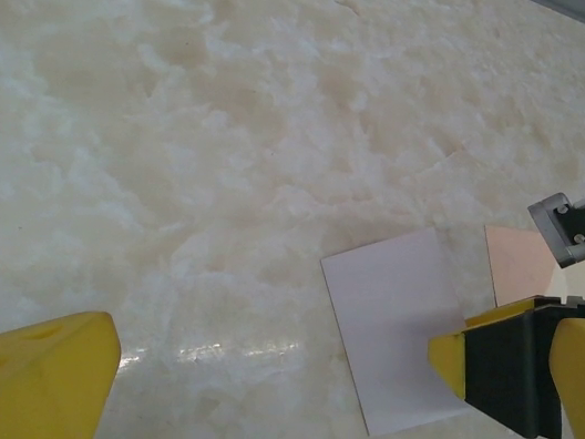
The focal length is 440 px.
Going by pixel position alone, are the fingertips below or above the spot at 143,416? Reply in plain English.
The fingertips appear above the spot at 143,416 in the picture.
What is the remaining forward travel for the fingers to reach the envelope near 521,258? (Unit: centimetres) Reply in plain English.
Looking down the gripper's axis, the fingertips are behind the envelope near 521,258 by 28.5 centimetres.
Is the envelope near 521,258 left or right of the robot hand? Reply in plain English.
To bring the tool in line with the envelope near 521,258, nudge it right.
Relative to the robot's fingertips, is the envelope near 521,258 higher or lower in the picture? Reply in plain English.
In the picture, the envelope near 521,258 appears higher than the robot's fingertips.
